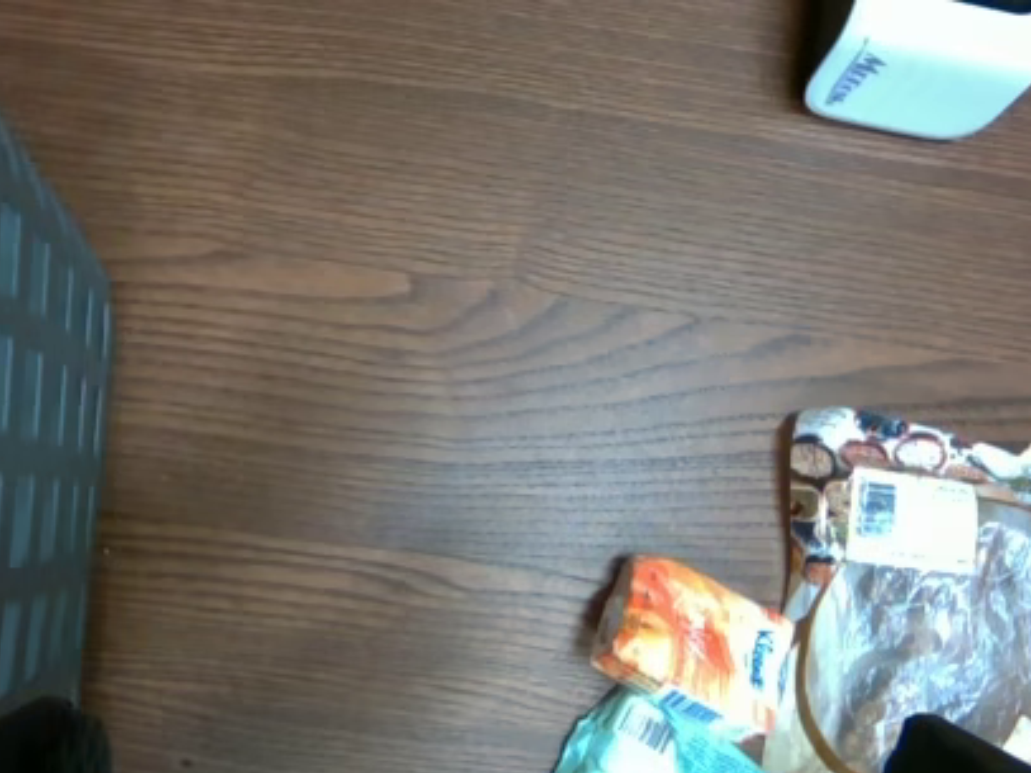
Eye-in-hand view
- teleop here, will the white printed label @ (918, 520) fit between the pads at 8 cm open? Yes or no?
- yes
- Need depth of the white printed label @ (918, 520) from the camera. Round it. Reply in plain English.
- Relative to the camera, the white printed label @ (918, 520) sits at a depth of 34 cm.
